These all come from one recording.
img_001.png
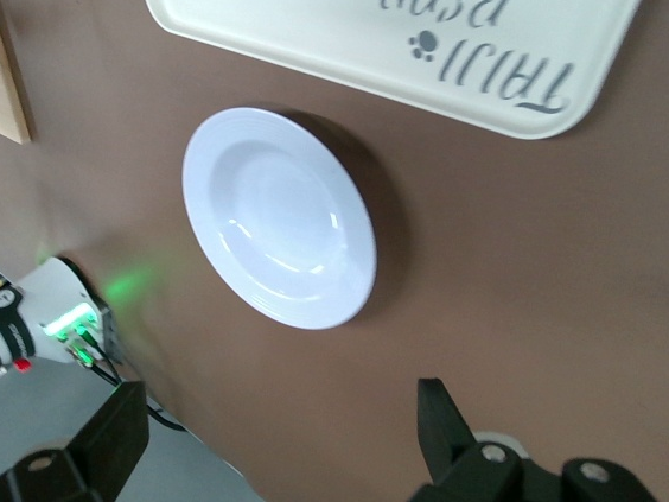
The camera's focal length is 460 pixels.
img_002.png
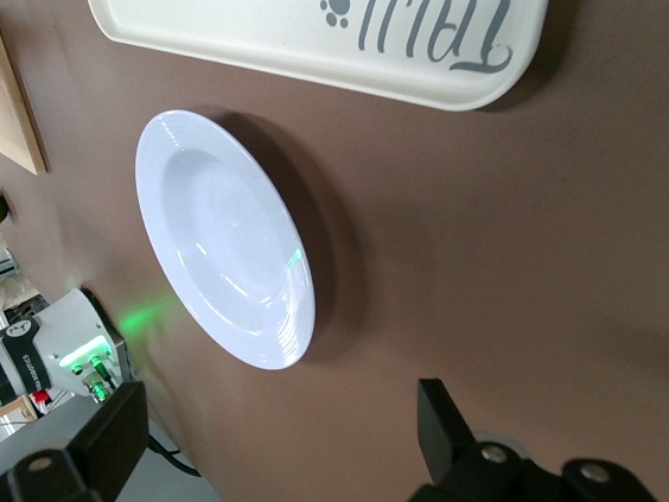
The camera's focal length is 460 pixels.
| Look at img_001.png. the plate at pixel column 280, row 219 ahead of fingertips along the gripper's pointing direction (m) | 0.29 |
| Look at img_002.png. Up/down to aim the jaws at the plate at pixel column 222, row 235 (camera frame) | up |
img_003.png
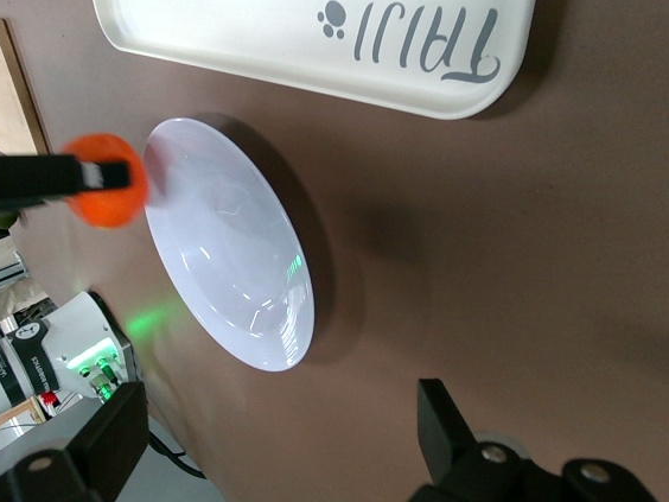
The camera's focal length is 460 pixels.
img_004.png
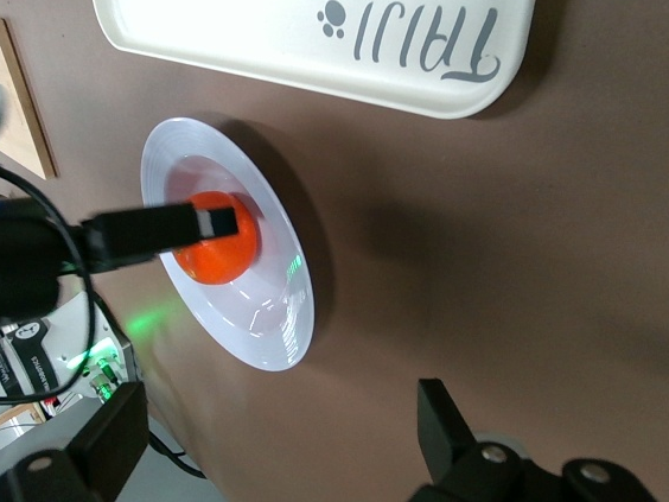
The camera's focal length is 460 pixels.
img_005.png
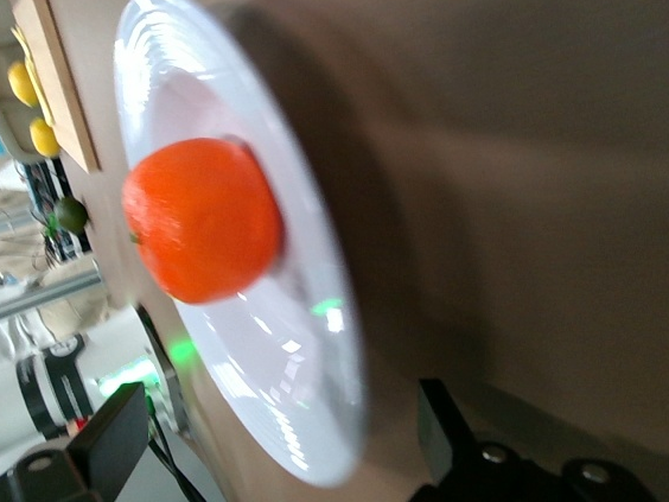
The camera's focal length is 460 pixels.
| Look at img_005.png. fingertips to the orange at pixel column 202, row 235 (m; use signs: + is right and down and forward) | -0.03, -0.05, 0.02 |
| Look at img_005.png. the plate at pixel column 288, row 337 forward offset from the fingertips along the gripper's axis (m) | 0.06 |
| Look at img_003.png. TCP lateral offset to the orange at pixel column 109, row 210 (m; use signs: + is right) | -0.16 |
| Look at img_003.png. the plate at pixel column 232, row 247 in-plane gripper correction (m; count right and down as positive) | -0.06, -0.01 |
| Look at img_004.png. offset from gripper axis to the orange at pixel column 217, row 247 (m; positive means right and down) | -0.06, -0.02 |
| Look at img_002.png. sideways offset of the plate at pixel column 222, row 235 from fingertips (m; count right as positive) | -0.07 |
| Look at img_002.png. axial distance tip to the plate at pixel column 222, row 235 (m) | 0.24 |
